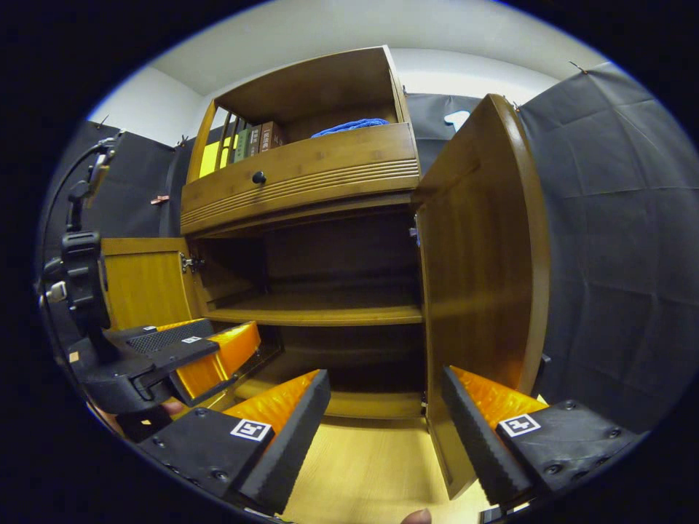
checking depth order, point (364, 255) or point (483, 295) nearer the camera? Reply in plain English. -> Looks like point (483, 295).
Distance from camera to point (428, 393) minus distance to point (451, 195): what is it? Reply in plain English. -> Point (428, 393) is farther by 152 mm.
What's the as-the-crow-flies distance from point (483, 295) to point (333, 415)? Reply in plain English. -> ~510 mm
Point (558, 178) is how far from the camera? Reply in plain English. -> Somewhere near 625 mm.
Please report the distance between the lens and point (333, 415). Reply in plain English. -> Its depth is about 442 mm.
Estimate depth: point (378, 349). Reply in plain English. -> Somewhere near 755 mm.
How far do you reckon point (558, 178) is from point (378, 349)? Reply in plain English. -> Looks like 1088 mm.
